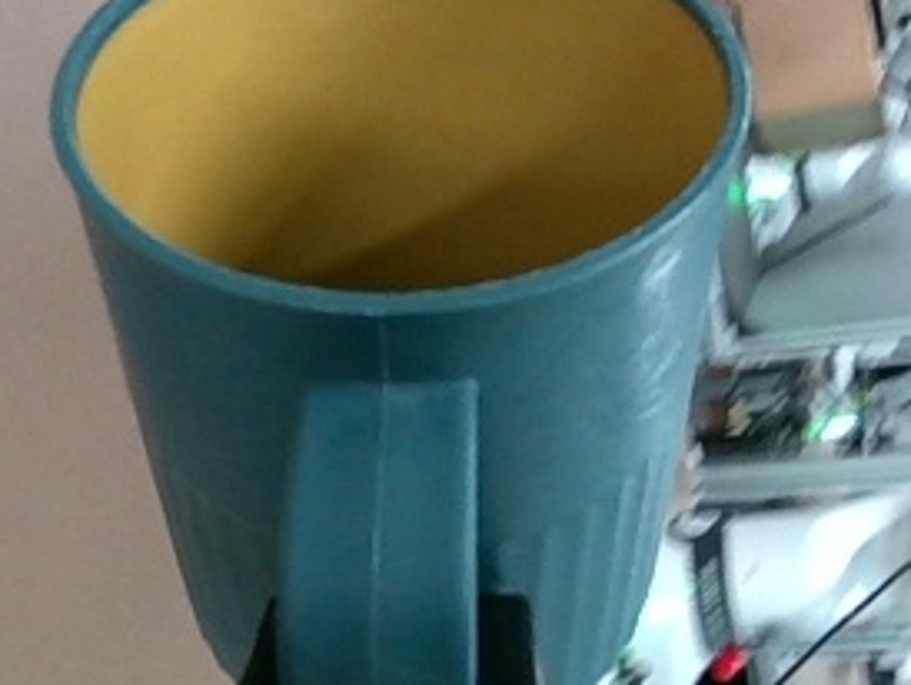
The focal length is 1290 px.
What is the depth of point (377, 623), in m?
0.12
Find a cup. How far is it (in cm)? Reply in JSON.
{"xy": [397, 157], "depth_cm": 20.2}
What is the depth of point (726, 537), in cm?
117.7
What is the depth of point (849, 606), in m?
1.13
